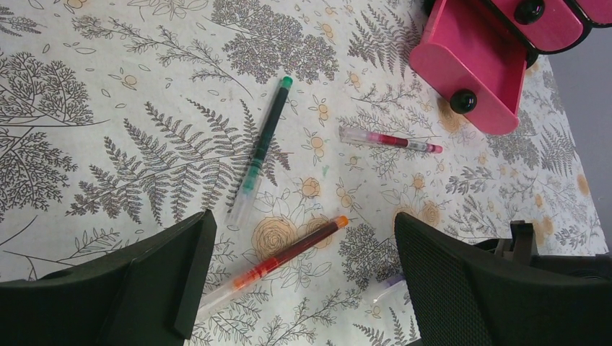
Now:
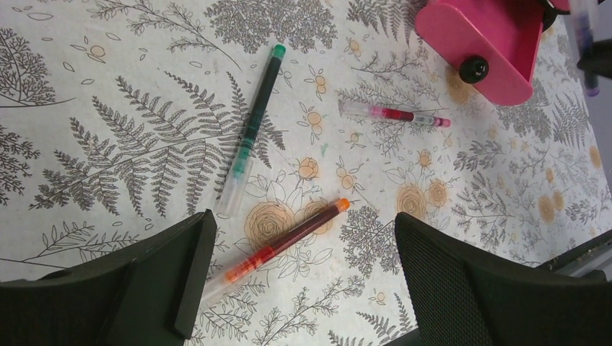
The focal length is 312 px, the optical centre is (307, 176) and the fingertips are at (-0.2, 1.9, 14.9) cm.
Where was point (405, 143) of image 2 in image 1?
[400, 166]
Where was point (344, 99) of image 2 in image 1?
[344, 126]
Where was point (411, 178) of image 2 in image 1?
[405, 199]
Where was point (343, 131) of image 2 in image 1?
[343, 155]
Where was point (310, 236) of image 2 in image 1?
[311, 250]
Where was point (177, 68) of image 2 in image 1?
[197, 96]
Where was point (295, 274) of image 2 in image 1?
[297, 285]
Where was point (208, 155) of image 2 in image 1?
[221, 172]
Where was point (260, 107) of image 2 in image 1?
[268, 131]
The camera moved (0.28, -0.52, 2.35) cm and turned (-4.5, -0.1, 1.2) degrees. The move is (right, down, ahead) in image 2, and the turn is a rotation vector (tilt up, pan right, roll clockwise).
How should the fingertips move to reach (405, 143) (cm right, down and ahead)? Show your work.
Match in image 1: (400, 166)
Lens distortion: small
With the camera's turn undone = (400, 166) rotated by (4.5, 0.1, -1.2) degrees = (401, 139)
Disparity in x = 401 - 405 = -4 px, too small to triangulate
Depth ~ 31.0 cm
Right of the camera = (x - centre x) * depth / focal length = (405 - 307) * 31.0 / 312 = 9.7 cm
Down from the camera = (y - centre y) * depth / focal length = (143 - 176) * 31.0 / 312 = -3.3 cm
From the fingertips = (right, down, depth) - fingertips = (9.7, -3.3, 31.0) - (-0.2, 1.9, 14.9) = (9.9, -5.2, 16.1) cm
If I closed now, would that point be between the fingertips? no
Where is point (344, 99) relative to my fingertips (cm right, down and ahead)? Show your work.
Match in image 1: (344, 126)
Lens distortion: small
With the camera's turn undone = (344, 126) rotated by (4.5, 0.1, -1.2) degrees = (344, 100)
Disparity in y = 100 - 99 = 1 px, too small to triangulate
Depth ~ 28.0 cm
Right of the camera = (x - centre x) * depth / focal length = (344 - 307) * 28.0 / 312 = 3.3 cm
Down from the camera = (y - centre y) * depth / focal length = (99 - 176) * 28.0 / 312 = -6.9 cm
From the fingertips = (right, down, depth) - fingertips = (3.3, -6.9, 28.0) - (-0.2, 1.9, 14.9) = (3.5, -8.8, 13.1) cm
If I closed now, would that point be between the fingertips? no
